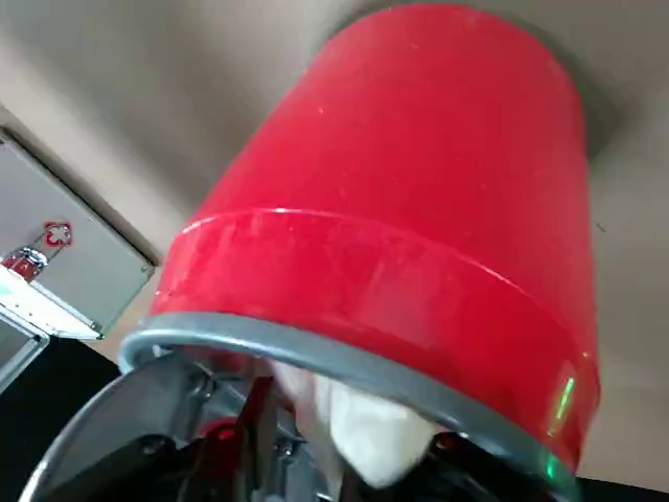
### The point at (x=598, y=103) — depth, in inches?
around 8.7in

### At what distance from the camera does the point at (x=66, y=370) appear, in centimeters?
around 110.5cm

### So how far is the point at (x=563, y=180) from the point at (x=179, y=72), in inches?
around 11.0in

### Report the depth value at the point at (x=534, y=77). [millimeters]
around 172mm

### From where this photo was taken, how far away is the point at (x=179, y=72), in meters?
around 0.304m

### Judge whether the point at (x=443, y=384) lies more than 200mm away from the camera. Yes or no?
no

